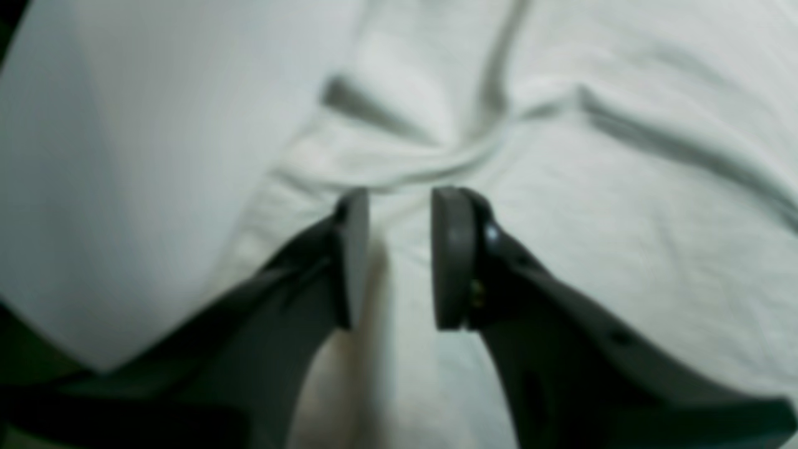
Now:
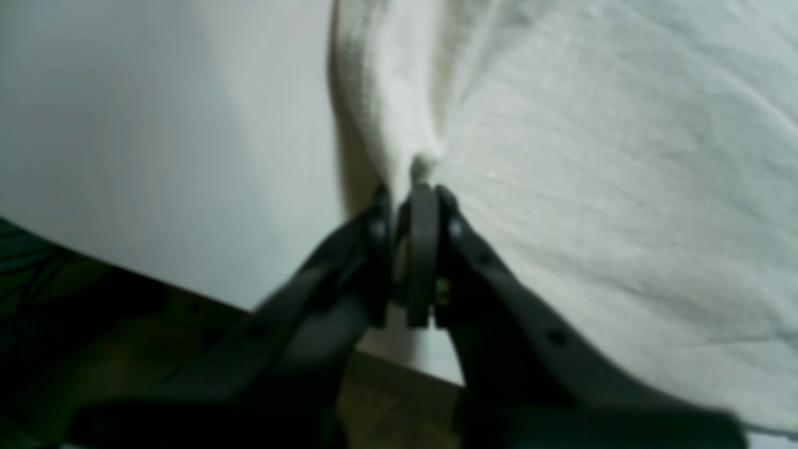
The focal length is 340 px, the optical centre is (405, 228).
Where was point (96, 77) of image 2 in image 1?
[64, 232]
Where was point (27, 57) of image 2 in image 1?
[22, 207]
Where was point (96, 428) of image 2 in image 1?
on the gripper
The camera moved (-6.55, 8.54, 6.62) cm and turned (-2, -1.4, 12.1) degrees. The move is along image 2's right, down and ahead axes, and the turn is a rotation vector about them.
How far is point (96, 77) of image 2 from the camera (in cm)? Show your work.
Same point in image 1: (64, 232)
Lens distortion: small
Without the rotation = (64, 232) rotated by (2, 1.4, -12.1) degrees = (88, 289)
Shift in y = 289 − 77 = 212 px
Pixels from centre = 289 − 228 = 61 px
Depth = (focal length × move down − pixels from centre × move ahead) / shift = (340 × 8.54 − 61 × 6.62) / 212 = (2903.6 − 403.82) / 212 = 2499.78 / 212 = 11.8 cm
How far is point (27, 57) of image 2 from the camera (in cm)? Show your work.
Same point in image 1: (22, 207)
Lens distortion: too large to triangulate
Depth by eye ≈ 11.5 cm
